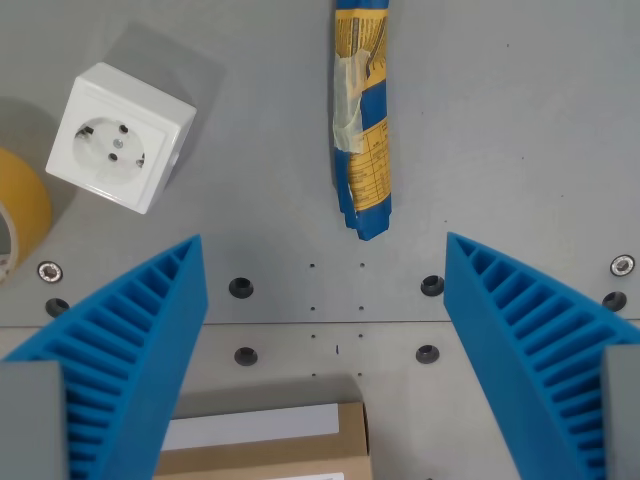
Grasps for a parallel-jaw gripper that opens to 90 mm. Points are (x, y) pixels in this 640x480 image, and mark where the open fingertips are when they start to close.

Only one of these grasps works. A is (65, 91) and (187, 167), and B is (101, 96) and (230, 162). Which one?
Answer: A

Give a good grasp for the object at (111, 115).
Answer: [[57, 105], [190, 167]]

